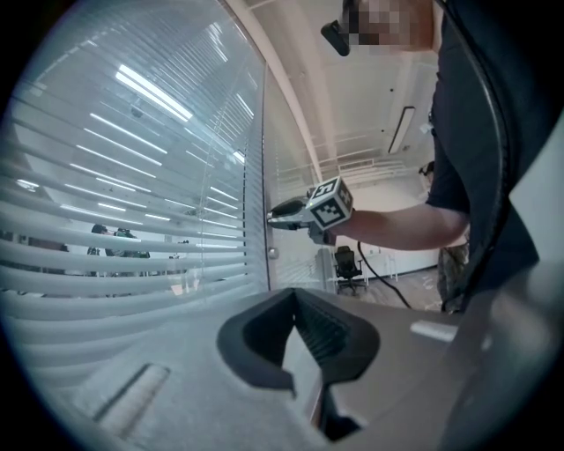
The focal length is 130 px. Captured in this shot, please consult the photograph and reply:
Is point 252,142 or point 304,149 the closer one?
point 252,142

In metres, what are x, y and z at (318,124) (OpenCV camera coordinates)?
(0.631, -1.923, 2.191)

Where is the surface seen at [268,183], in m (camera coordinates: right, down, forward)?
(-0.054, -0.124, 0.398)

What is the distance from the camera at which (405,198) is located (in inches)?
107.48

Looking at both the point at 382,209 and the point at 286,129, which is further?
the point at 382,209

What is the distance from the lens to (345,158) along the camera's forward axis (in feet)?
9.985

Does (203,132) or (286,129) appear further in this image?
(286,129)

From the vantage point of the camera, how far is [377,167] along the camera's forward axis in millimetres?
2807

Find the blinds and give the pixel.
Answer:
(131, 190)

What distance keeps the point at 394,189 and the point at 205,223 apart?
13.527ft

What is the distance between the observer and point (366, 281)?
2770 mm

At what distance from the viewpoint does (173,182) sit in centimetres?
15.3

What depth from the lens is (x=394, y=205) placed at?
9.302 feet

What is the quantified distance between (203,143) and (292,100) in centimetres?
215.4

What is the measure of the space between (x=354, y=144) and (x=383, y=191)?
146.0cm

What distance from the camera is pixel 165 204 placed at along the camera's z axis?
0.141 meters

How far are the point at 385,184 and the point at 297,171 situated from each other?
3.463 metres

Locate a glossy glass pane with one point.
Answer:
[131, 114]

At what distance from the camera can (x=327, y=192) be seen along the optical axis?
0.730 ft

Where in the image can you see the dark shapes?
[123,232]
